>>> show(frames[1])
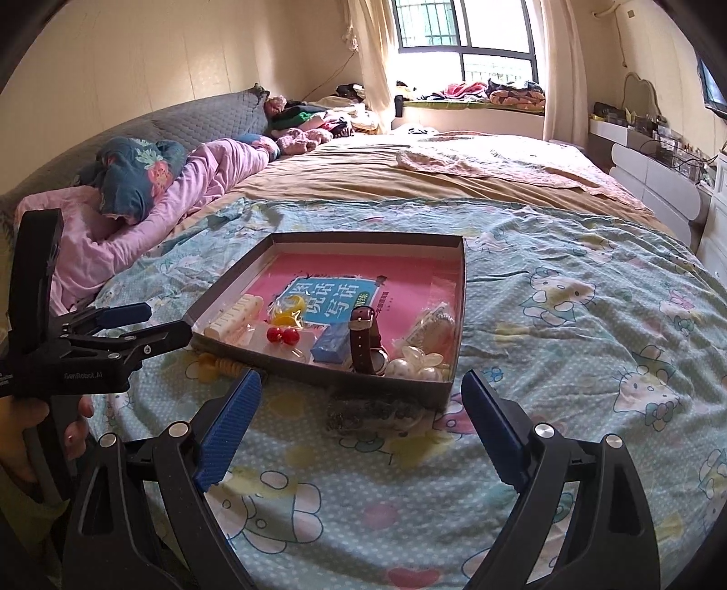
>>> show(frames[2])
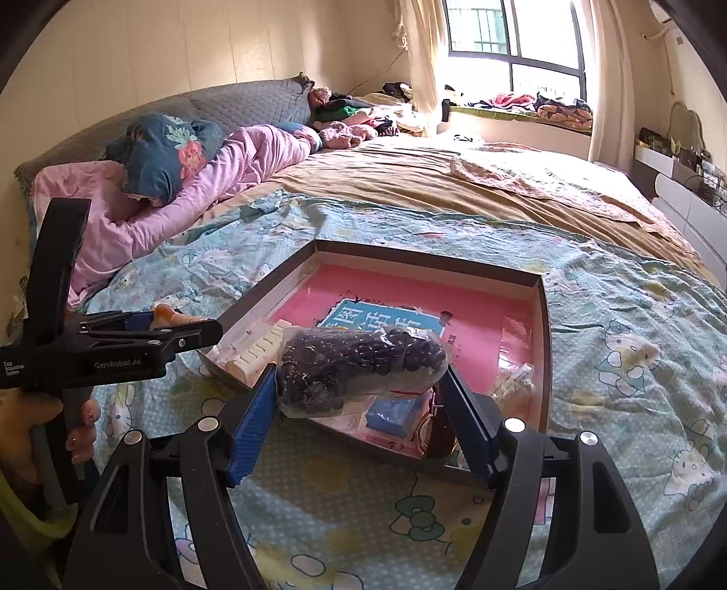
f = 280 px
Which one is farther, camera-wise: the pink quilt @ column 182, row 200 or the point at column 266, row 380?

pink quilt @ column 182, row 200

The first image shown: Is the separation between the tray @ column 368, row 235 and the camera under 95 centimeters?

yes

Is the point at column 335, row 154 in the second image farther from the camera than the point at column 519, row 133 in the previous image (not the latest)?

no

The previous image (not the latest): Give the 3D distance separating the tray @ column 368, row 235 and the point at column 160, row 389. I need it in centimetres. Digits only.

33.6

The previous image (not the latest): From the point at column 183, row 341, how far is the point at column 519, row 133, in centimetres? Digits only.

290.9

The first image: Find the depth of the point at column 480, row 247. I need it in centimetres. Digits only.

37.2

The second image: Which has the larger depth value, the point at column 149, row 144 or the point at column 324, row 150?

point at column 324, row 150

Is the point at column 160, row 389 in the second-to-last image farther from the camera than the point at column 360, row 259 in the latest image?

no

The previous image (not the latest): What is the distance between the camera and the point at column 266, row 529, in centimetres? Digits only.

13.1

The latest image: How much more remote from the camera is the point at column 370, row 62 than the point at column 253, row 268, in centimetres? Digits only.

168.0

